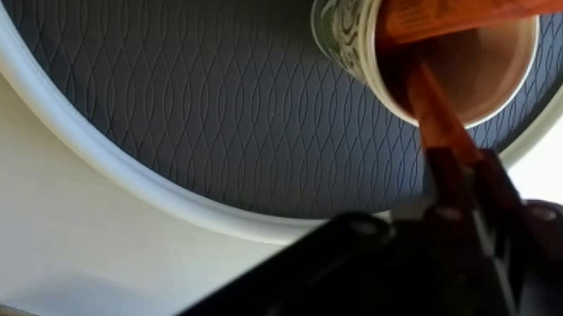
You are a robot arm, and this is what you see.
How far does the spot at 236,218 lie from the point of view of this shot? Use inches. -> Roughly 14.7 inches from the viewpoint.
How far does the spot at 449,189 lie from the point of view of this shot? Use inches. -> Roughly 5.5 inches from the viewpoint.
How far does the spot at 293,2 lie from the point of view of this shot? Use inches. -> Roughly 14.1 inches from the viewpoint.
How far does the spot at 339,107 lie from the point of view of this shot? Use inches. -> Roughly 15.1 inches from the viewpoint.
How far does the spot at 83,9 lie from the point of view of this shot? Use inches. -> Roughly 13.0 inches from the viewpoint.
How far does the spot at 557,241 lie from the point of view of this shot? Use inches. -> Roughly 4.4 inches from the viewpoint.
